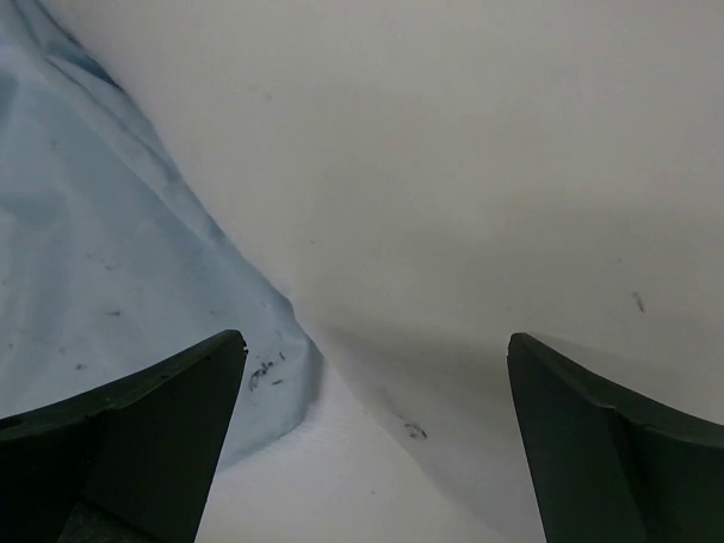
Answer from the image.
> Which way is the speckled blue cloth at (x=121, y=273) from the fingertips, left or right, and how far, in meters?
left 0.201 m
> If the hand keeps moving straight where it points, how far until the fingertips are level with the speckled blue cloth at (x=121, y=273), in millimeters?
149 mm
